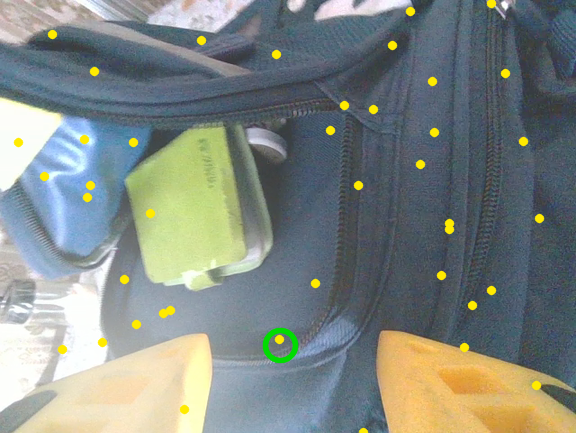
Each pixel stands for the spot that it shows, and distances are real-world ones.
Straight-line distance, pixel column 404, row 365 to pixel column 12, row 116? about 15.9 cm
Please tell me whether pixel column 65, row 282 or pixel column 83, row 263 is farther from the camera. pixel column 65, row 282
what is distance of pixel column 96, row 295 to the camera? about 54.8 cm
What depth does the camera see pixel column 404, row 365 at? about 7.4 cm
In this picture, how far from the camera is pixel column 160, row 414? about 6.0 cm
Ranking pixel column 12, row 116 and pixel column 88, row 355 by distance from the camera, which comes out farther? pixel column 88, row 355
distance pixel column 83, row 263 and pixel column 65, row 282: about 42.7 cm
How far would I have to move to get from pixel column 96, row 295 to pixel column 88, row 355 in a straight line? about 8.8 cm
